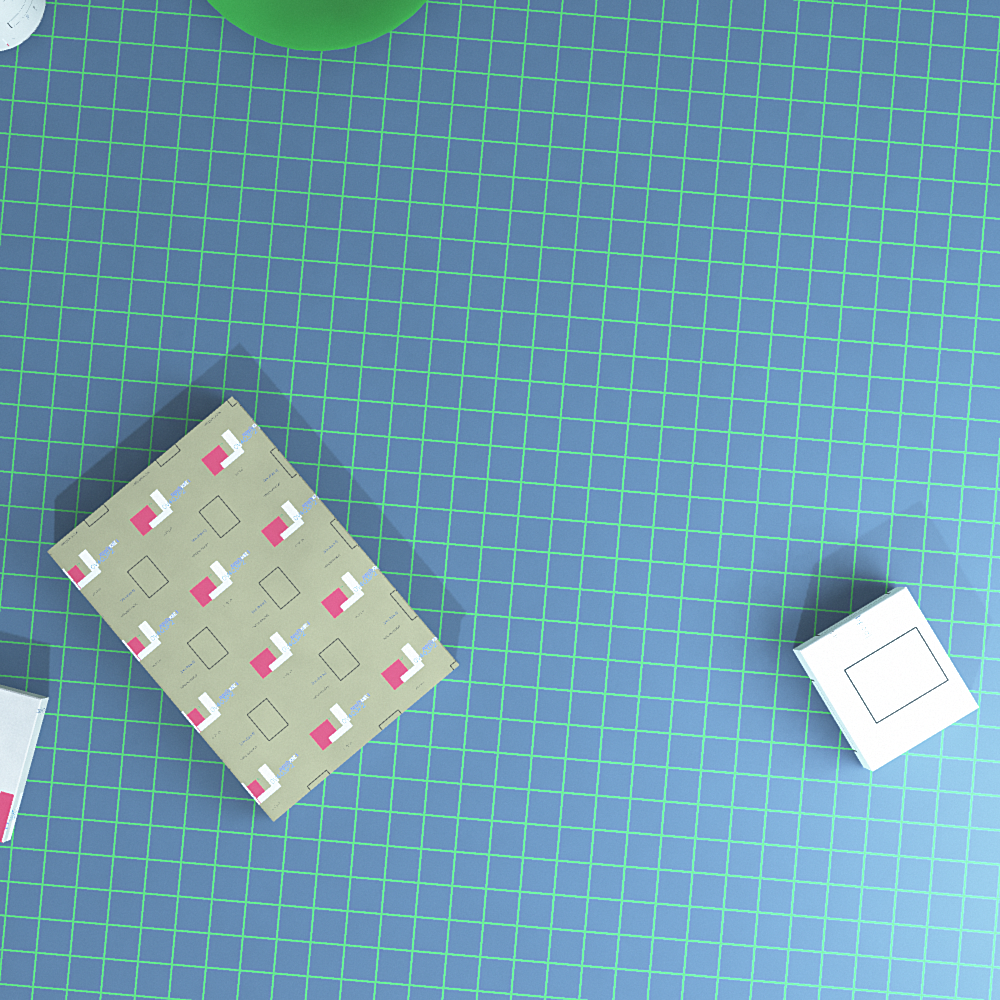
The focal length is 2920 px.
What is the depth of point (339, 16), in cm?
172.0
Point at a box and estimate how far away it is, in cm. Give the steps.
Position in the image: (885, 678)
Edges: (848, 616), (922, 740)
Size in pixels = √((922 - 848)² + (740 - 616)²) = 144 px
Actual size ≈ 8.3 cm
Distance from the camera = focal length · actual size / size in pixels = 2920 · 8.3 / 144 = 168.3 cm
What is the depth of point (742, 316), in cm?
172.5
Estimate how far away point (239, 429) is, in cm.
169.6
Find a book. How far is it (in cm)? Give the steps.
Position in the image: (253, 608)
Edges: (140, 474), (365, 742)
Size in pixels = √((365 - 140)² + (742 - 474)²) = 350 px
Actual size ≈ 20.3 cm
Distance from the camera = focal length · actual size / size in pixels = 2920 · 20.3 / 350 = 169.4 cm
